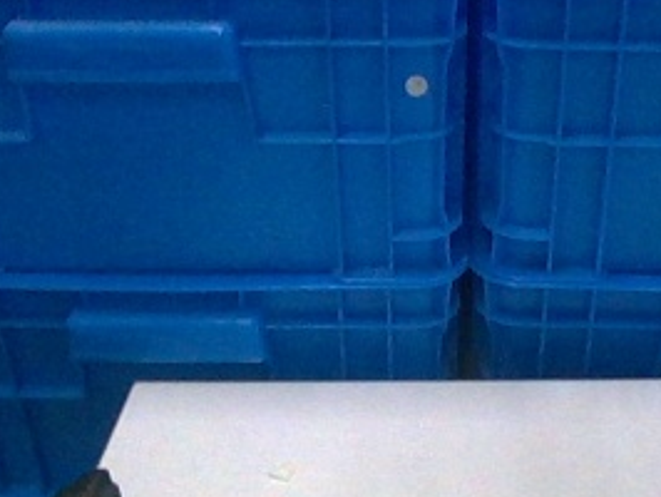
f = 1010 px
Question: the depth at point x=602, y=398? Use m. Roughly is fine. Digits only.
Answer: 0.51

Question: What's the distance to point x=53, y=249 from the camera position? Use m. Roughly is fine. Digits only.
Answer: 0.53

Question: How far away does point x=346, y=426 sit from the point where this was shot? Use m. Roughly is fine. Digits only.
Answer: 0.50

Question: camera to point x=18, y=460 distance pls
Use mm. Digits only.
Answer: 601

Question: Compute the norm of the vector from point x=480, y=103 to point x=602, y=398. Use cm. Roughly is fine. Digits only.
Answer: 16

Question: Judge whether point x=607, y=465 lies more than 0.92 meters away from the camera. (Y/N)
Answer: N.

